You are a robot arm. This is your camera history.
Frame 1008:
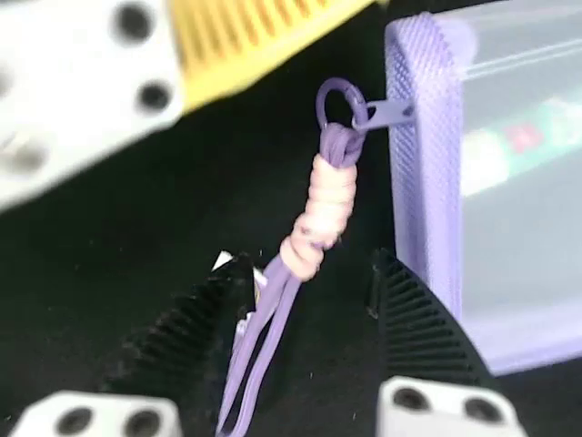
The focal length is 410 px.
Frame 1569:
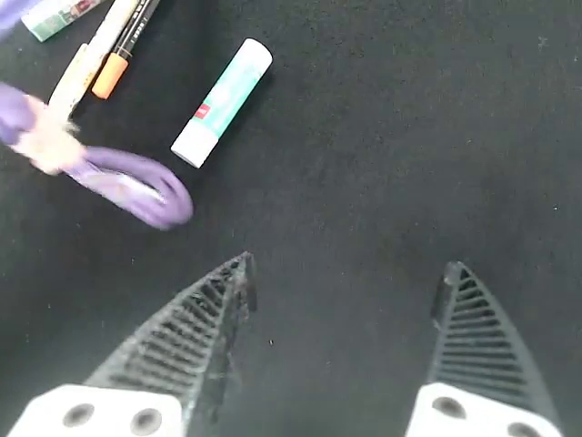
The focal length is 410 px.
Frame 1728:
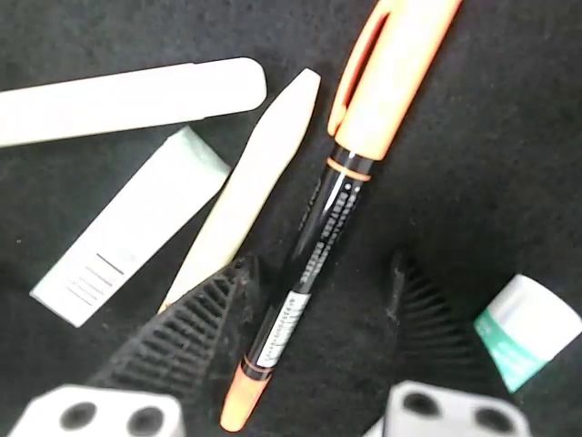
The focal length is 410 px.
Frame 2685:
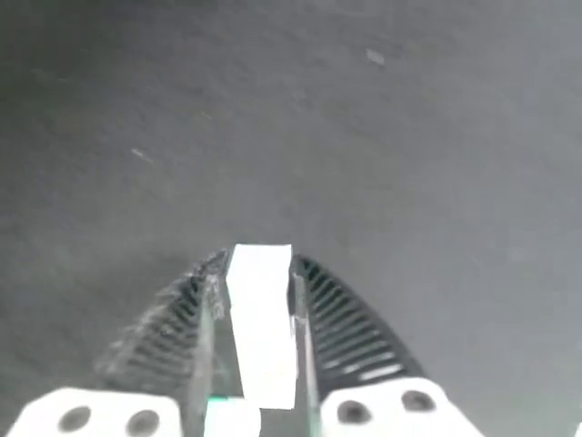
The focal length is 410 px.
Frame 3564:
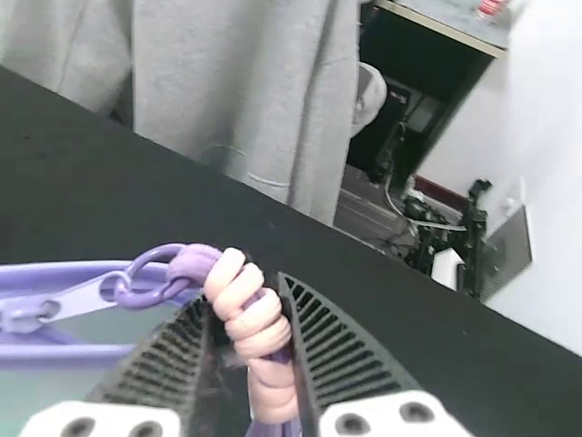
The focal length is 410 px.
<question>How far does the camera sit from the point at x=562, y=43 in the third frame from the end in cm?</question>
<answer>~9.3 cm</answer>
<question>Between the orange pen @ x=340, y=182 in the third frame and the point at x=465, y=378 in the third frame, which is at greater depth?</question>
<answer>the orange pen @ x=340, y=182 in the third frame</answer>
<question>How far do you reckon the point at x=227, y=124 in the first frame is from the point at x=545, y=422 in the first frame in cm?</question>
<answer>~20.0 cm</answer>
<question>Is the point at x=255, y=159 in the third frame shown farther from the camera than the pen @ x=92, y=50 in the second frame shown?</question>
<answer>no</answer>
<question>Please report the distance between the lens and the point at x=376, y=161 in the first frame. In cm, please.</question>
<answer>~15.0 cm</answer>
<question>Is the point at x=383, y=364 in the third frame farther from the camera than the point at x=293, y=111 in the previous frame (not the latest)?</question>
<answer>no</answer>
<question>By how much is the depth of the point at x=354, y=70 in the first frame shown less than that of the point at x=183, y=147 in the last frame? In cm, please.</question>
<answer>53.5 cm</answer>
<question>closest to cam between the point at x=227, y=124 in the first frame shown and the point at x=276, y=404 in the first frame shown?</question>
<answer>the point at x=227, y=124 in the first frame shown</answer>
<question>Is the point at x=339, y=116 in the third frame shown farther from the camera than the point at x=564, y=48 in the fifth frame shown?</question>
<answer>no</answer>
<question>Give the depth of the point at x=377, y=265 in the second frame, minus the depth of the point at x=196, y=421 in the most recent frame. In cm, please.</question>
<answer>17.9 cm</answer>
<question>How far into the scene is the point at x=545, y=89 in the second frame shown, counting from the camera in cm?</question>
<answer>~27.7 cm</answer>
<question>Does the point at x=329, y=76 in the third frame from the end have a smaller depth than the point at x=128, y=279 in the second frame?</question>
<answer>yes</answer>
